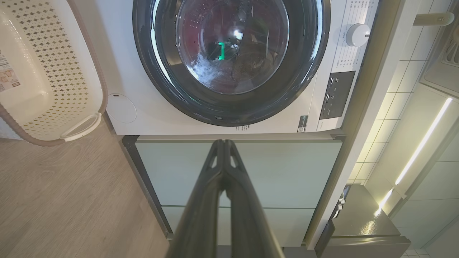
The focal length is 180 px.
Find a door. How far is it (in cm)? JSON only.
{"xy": [229, 111], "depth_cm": 54.2}
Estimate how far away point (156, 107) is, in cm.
59.0
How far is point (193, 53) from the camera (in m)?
0.50
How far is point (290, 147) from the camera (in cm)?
64.3
